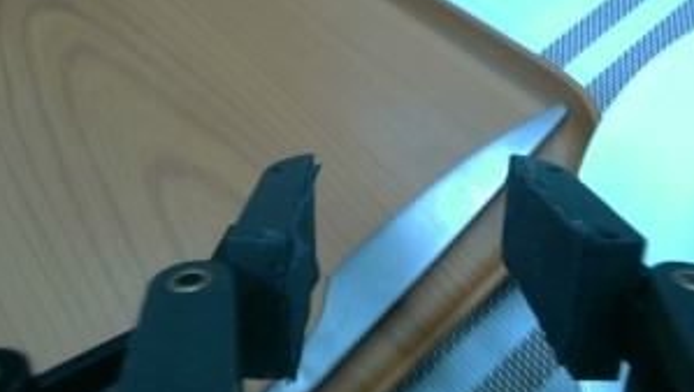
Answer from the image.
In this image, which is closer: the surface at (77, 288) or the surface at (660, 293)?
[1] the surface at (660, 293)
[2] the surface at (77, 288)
1
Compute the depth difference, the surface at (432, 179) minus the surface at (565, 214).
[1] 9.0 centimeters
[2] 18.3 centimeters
1
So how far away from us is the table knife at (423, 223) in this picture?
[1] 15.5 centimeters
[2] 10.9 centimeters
1
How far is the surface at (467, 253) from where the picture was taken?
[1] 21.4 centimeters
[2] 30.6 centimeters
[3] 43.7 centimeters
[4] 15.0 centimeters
4
